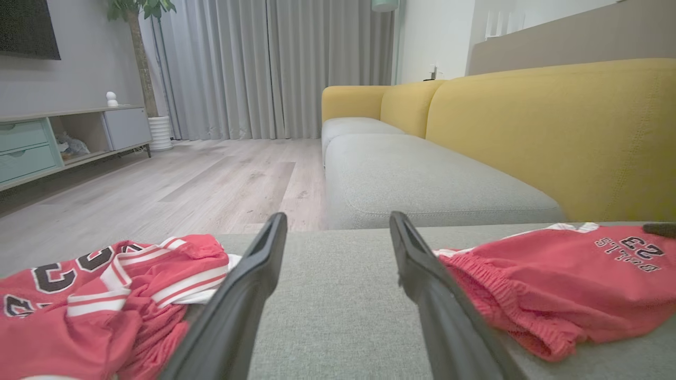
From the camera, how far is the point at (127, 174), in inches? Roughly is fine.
80 in
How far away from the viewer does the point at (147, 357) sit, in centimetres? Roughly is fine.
20 cm
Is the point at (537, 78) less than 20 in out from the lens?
no
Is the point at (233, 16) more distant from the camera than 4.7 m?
no
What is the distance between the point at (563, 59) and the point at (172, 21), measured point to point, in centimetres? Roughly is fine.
393 cm
